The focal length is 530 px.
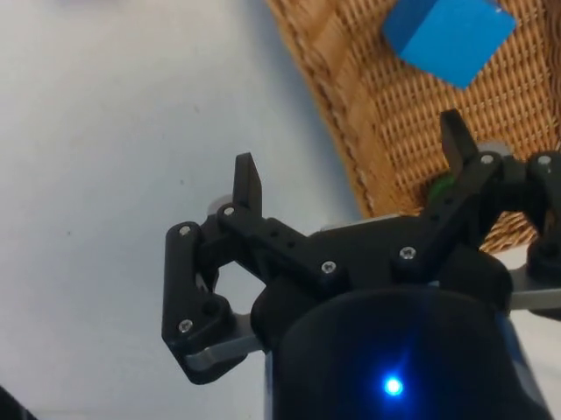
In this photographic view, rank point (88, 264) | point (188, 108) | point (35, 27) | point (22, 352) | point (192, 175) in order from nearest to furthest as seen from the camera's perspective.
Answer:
point (35, 27)
point (188, 108)
point (192, 175)
point (88, 264)
point (22, 352)

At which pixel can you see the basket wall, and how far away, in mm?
(342, 115), 345 mm

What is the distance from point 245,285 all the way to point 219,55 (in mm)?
235

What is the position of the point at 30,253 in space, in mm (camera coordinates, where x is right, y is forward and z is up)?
(-224, 479, -30)

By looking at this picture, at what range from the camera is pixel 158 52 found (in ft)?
1.21

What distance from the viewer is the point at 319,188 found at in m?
0.45

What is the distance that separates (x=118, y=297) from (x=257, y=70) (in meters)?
0.27

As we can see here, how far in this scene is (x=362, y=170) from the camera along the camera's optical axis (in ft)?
1.22

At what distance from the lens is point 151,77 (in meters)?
0.38

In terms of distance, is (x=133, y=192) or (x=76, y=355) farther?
(x=76, y=355)

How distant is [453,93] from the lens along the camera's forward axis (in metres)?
0.39

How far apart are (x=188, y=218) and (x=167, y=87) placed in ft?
0.41

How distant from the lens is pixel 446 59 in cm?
31.7

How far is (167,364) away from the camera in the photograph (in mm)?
597

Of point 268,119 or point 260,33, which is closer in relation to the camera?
point 260,33

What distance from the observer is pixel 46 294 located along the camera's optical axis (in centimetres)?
51.3

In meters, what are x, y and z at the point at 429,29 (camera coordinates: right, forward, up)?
(0.083, 0.304, 0.108)

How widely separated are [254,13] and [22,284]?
33.4 cm
